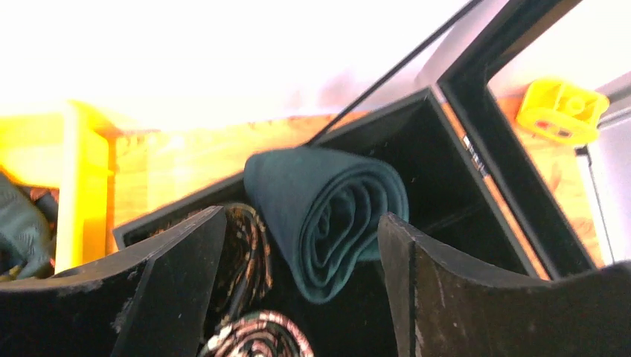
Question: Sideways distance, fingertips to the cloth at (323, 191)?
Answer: Right 1.2 cm.

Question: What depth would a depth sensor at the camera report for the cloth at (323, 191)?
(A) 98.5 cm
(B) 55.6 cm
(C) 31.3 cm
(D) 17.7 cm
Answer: (D)

